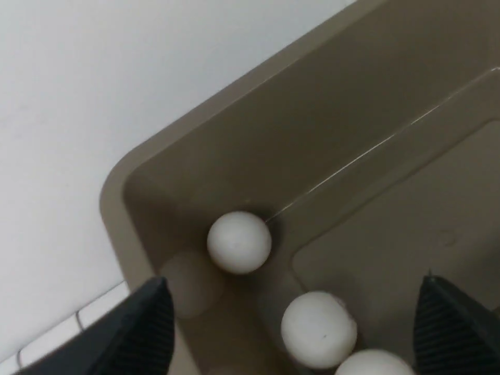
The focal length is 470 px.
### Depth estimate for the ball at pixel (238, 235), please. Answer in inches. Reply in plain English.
The camera is separated from the ball at pixel (238, 235) by 10.5 inches.

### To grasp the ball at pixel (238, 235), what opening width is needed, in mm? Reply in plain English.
The breadth of the ball at pixel (238, 235) is about 38 millimeters.

